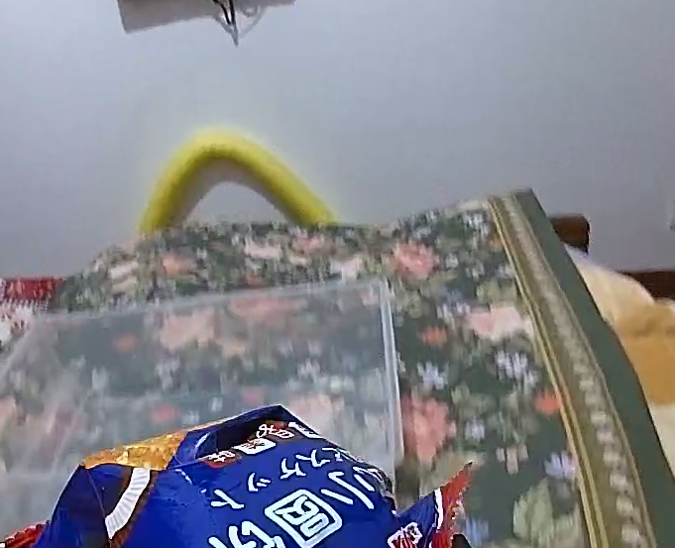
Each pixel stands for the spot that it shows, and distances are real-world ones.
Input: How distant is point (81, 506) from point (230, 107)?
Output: Approximately 1.44 m.
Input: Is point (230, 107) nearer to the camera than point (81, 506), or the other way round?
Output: Point (81, 506).
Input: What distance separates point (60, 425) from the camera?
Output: Approximately 0.40 m.
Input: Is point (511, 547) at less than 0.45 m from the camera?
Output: Yes.
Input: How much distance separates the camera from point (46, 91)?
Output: Approximately 1.41 m.
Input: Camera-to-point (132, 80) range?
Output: Approximately 1.41 m.
